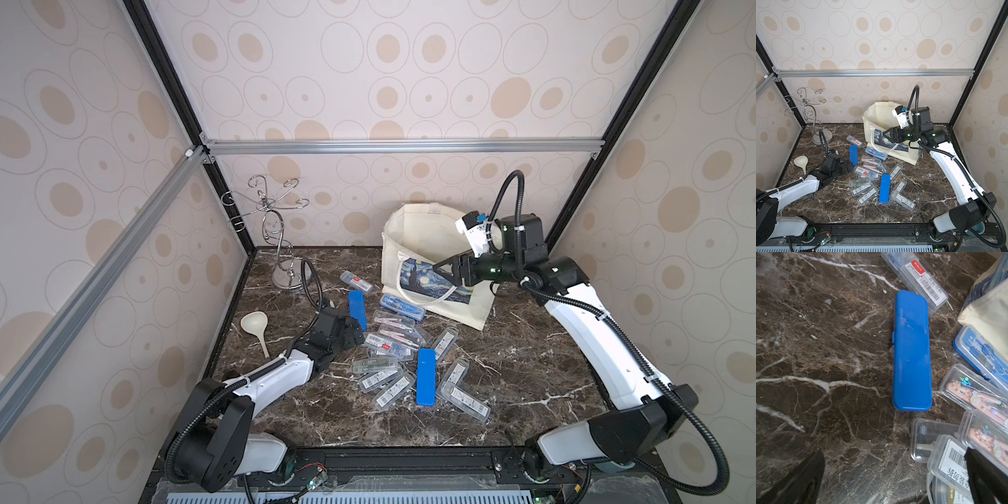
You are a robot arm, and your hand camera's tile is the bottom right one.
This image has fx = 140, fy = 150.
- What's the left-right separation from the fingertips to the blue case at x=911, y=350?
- 22 millimetres to the right
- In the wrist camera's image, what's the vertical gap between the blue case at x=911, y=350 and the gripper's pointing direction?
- 34 millimetres up
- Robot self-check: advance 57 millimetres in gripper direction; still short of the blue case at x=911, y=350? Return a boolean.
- true
